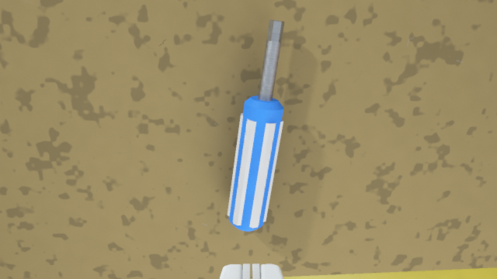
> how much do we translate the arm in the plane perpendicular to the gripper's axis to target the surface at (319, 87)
Shift it 0.04 m to the right and 0.02 m up.
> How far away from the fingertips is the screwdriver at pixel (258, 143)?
approx 0.08 m
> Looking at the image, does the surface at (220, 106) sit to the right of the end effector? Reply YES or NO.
NO
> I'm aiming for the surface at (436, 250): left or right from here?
For the surface at (436, 250), it's right.
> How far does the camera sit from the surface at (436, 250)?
Close to 0.24 m.
